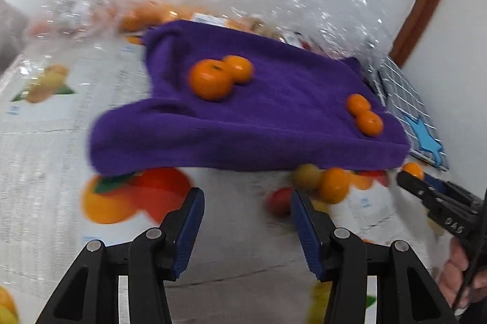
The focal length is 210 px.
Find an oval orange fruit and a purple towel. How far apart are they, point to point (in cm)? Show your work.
Oval orange fruit: at (209, 79), depth ≈ 18.7 cm
Purple towel: at (289, 118), depth ≈ 23.5 cm
Gap in the image plane ≈ 8.8 cm
Depth gap = 23.5 - 18.7 = 4.8 cm
Straight-line distance = √(gap in the image plane² + depth gap²) = √(8.8² + 4.8²) = 10.0 cm
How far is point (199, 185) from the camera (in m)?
0.150
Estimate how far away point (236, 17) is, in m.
0.329
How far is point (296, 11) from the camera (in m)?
0.362
